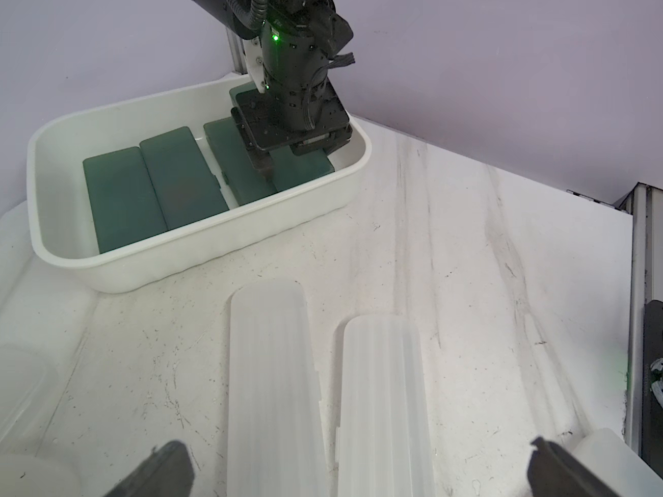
Question: How far should you strafe to line up with the ribbed black hose seen at <249, 15>? A rough figure will do. Say it as you would aloud.
Answer: Left nine centimetres.

Question: Where along the depth axis is the ribbed black hose seen at <249, 15>, counting from the camera? A rough figure will do. Say it as you would aloud.
Answer: Twenty-six centimetres.

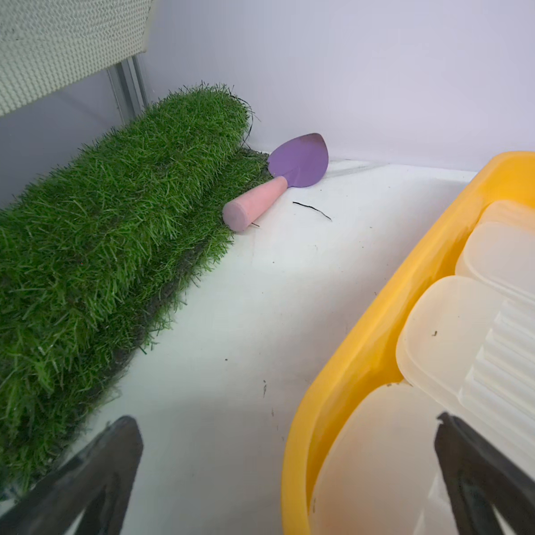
Question: Where along the depth axis is the purple trowel seen at <298, 158>, counting from the camera? A rough figure will do. Say it as you would aloud.
Answer: Thirty-seven centimetres.

